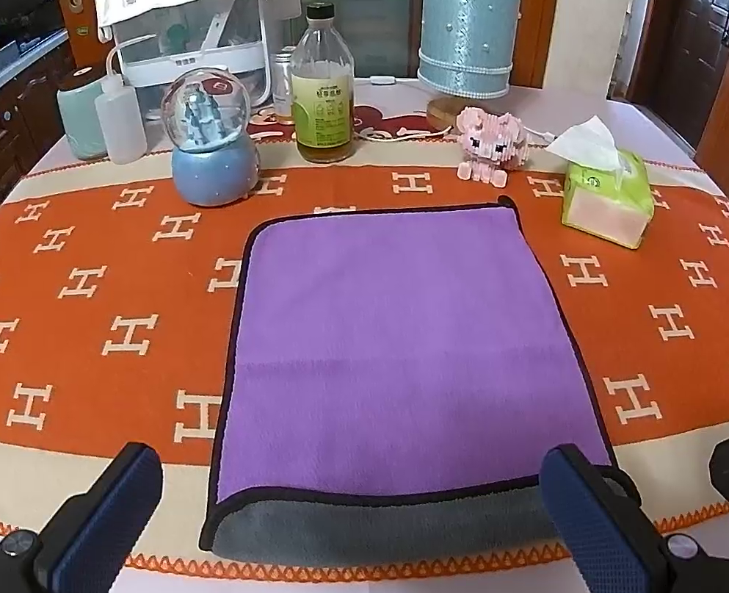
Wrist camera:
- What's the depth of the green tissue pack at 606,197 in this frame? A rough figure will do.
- 429 millimeters
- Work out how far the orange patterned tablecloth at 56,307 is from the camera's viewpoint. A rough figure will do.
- 386 millimeters
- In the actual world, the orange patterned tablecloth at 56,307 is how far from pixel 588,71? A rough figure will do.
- 979 millimeters
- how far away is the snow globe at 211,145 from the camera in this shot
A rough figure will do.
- 440 millimeters
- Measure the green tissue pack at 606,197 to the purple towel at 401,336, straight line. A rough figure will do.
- 279 millimeters
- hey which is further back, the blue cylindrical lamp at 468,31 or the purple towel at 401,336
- the blue cylindrical lamp
